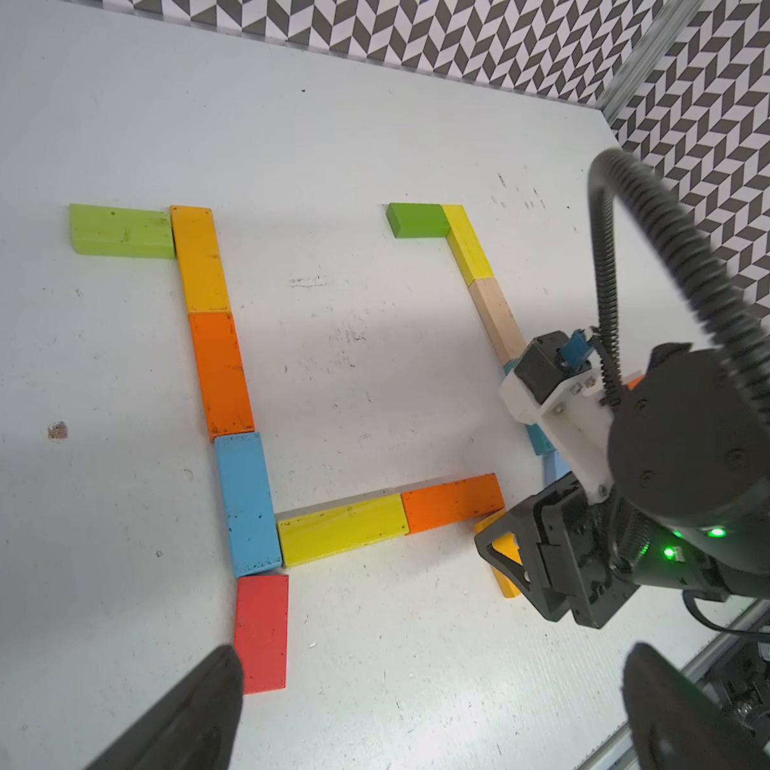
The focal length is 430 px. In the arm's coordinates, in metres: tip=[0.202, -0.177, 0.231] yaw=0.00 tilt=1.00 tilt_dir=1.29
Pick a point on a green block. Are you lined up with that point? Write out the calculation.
Green block: pixel (122, 230)
Going straight down, the gripper lands at: (275, 647)
Error right in the image ~ -0.145 m
Error up in the image ~ 0.251 m
Image right, in the arm's axes = (cos(yaw), sin(yaw)) = (cos(0.00), sin(0.00)) = (1.000, 0.000)
Image up, in the arm's axes = (-sin(yaw), cos(yaw)) = (0.000, 1.000)
Move = error right * image right + error up * image up = -0.145 * (1.000, 0.000) + 0.251 * (0.000, 1.000) = (-0.145, 0.251) m
Target = tip + move = (0.202, -0.177) + (-0.145, 0.251) = (0.057, 0.074) m
Distance to move = sqrt((-0.145)**2 + 0.251**2) = 0.290 m
Lined up (within 0.02 m)? 0.290 >= 0.02, so no
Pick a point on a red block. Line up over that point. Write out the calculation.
Red block: pixel (262, 631)
Going straight down, the gripper lands at: (275, 647)
Error right in the image ~ -0.008 m
Error up in the image ~ 0.008 m
Image right, in the arm's axes = (cos(yaw), sin(yaw)) = (cos(0.00), sin(0.00)) = (1.000, 0.000)
Image up, in the arm's axes = (-sin(yaw), cos(yaw)) = (0.000, 1.000)
Move = error right * image right + error up * image up = -0.008 * (1.000, 0.000) + 0.008 * (0.000, 1.000) = (-0.008, 0.008) m
Target = tip + move = (0.202, -0.177) + (-0.008, 0.008) = (0.194, -0.169) m
Distance to move = sqrt((-0.008)**2 + 0.008**2) = 0.011 m
Already lined up (within 0.02 m)? 0.011 < 0.02, so yes
